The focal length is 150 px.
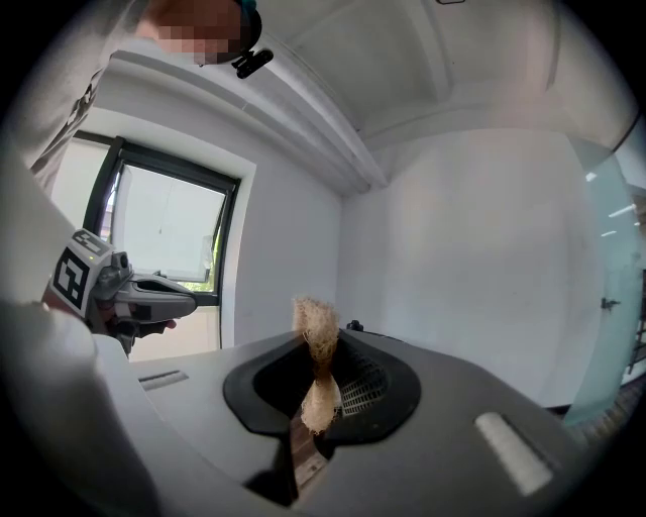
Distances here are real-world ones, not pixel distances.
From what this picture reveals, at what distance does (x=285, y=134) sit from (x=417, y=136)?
133.2 centimetres

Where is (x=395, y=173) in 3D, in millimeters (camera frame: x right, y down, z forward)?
(700, -808, 1314)

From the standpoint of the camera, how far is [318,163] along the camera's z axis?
44.89 inches

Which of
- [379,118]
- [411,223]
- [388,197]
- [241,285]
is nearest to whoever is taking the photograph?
[241,285]

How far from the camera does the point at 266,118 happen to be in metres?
0.703

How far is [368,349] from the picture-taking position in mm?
70

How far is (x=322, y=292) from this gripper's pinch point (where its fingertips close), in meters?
1.340

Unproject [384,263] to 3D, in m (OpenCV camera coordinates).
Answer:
(0.529, 0.067, 1.287)

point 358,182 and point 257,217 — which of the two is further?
point 358,182

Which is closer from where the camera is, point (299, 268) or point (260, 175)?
point (260, 175)

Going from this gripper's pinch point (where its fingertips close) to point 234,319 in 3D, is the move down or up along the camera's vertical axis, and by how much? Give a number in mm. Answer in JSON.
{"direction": "down", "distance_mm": 325}

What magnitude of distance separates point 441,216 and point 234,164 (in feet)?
5.067

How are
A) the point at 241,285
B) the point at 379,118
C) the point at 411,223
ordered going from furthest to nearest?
1. the point at 379,118
2. the point at 411,223
3. the point at 241,285

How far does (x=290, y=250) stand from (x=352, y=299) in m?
0.775

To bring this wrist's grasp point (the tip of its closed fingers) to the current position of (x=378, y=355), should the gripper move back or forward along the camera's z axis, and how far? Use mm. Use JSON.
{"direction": "back", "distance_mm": 43}

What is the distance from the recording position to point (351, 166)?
1.196m

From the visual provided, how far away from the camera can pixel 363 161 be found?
41.93 inches

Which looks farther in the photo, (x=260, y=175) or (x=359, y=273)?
(x=359, y=273)

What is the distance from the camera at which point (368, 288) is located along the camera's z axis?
134.7 centimetres

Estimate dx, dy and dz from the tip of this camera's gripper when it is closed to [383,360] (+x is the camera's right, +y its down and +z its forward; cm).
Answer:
(3.4, -0.6, -4.9)

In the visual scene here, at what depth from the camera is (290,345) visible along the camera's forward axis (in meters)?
0.075

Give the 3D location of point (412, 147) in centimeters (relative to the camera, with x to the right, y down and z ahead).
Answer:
(88.4, -107.6, 121.4)

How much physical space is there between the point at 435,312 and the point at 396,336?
1.228 feet

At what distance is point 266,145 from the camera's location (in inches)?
35.53

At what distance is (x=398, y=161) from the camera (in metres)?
1.307

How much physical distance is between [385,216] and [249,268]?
1.203m

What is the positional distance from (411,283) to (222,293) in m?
1.399
